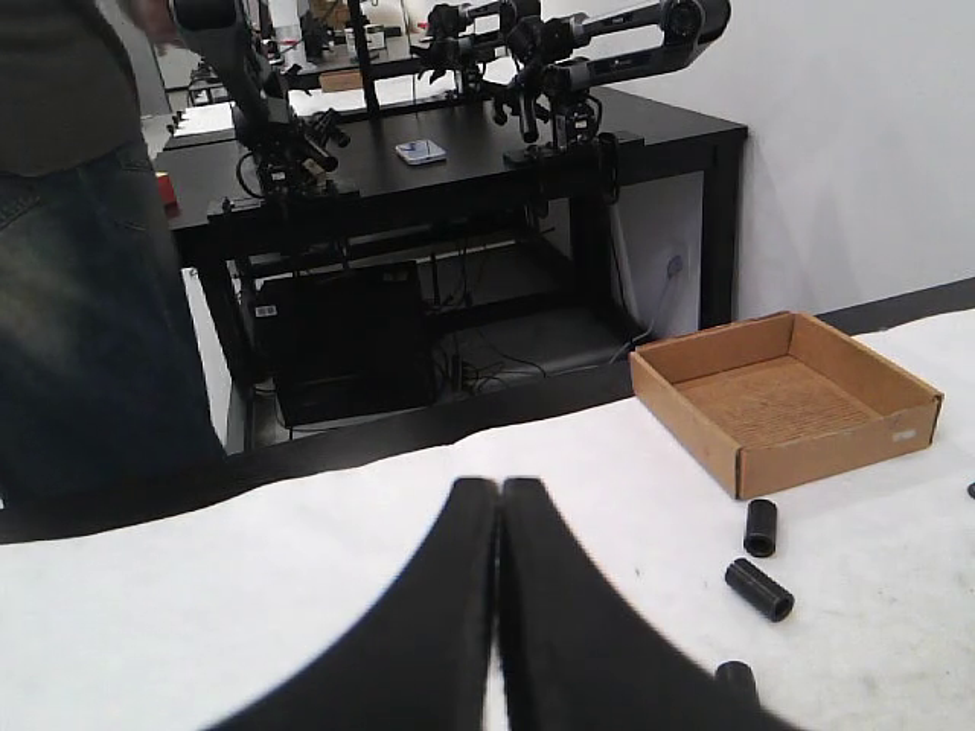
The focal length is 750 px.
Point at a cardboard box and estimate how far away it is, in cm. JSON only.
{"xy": [823, 448], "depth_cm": 48.2}
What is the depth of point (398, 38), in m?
2.720
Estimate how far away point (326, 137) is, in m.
1.373
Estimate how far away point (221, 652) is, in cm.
42.3
